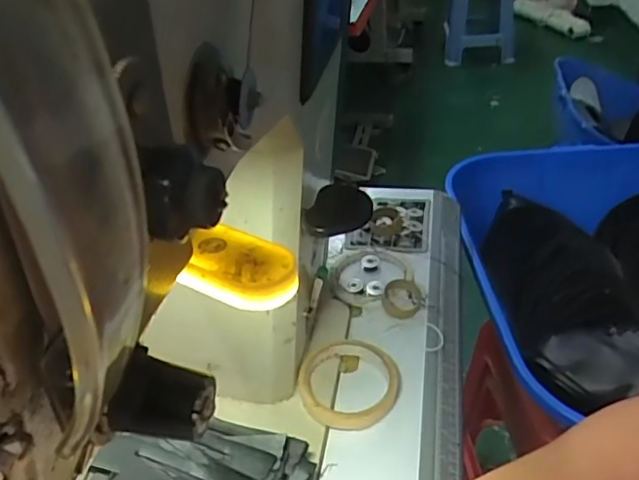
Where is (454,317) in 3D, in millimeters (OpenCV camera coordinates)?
(141, 81, 598)

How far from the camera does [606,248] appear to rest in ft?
2.973

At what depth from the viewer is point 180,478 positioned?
415 mm

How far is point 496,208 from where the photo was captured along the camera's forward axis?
970 mm

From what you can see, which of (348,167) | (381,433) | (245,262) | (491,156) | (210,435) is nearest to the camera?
(245,262)

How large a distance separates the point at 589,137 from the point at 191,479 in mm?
1499

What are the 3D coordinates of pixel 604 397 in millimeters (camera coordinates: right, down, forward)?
(304, 167, 608)

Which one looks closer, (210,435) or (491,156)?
(210,435)

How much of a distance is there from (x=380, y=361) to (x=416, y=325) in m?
0.066

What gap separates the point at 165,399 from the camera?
0.149m

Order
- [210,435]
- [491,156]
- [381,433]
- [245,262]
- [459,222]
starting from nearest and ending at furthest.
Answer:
[245,262]
[210,435]
[381,433]
[459,222]
[491,156]

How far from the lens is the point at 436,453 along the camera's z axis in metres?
0.474

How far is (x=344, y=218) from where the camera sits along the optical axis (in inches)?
14.72

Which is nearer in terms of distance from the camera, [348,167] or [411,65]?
[348,167]

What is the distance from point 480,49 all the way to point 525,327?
1587 mm

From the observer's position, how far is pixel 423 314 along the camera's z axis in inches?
22.95

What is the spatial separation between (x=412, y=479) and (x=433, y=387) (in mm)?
81

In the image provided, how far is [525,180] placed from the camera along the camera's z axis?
3.120 ft

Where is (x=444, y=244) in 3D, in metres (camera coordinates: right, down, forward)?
(0.149, 0.005, 0.680)

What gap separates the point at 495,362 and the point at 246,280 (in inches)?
31.69

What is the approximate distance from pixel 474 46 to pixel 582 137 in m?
0.627

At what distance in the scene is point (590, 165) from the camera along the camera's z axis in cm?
95.0

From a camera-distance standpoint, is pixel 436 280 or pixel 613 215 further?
pixel 613 215
